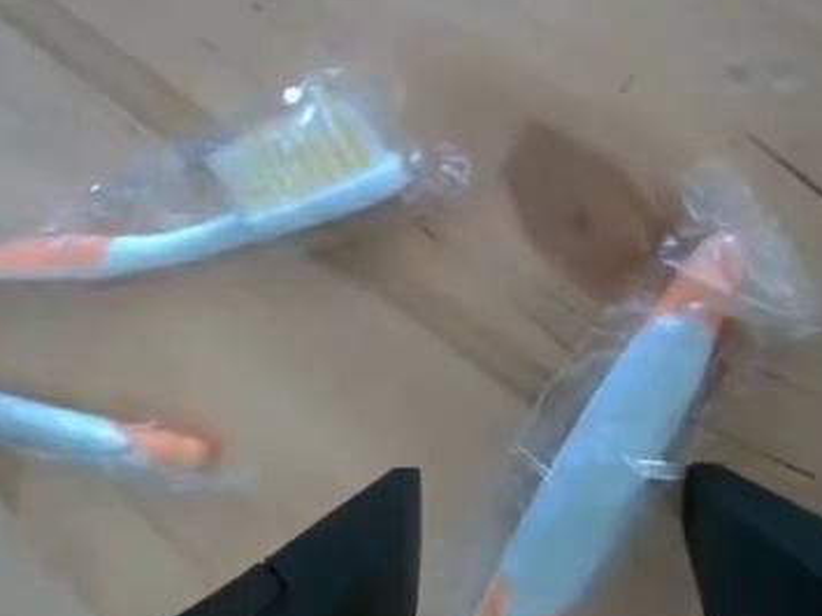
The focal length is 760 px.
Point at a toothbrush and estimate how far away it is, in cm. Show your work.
Position in the image: (590, 491)
Edges: (542, 486), (625, 532)
Size in the image = √((625 − 542)² + (532 − 486)²) = 95 px
Physical size ≈ 1.4 cm
Distance = focal length × physical size / size in the image = 760 × 1.4 / 95 = 11.2 cm
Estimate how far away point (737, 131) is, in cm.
9.3
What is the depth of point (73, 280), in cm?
15.3
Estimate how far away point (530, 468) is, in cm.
11.8
